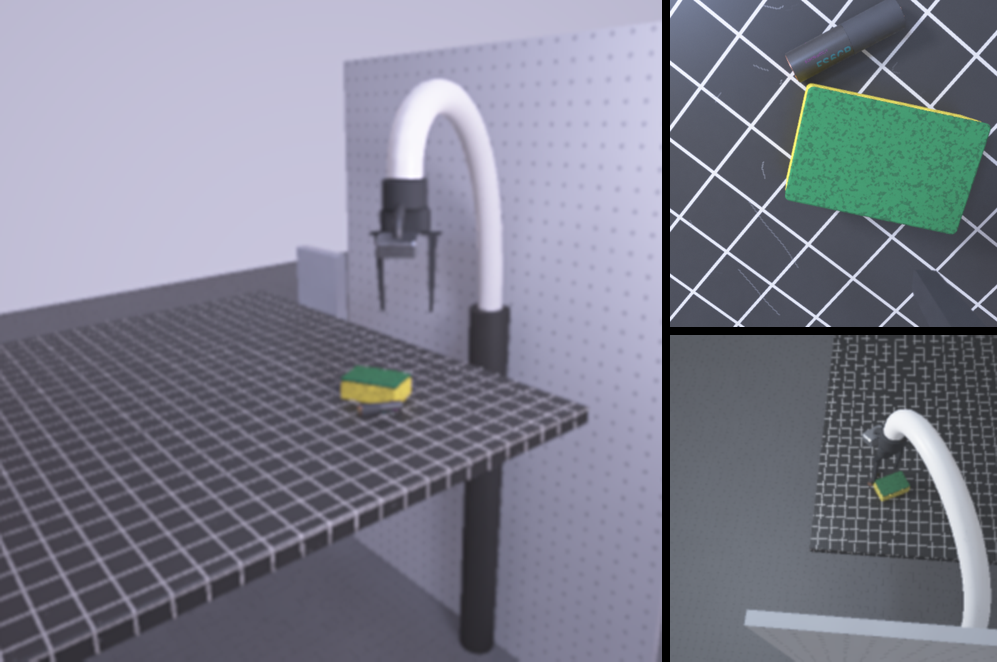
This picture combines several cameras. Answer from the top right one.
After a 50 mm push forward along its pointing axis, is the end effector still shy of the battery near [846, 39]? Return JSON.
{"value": true}
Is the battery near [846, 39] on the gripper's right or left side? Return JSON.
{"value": "right"}
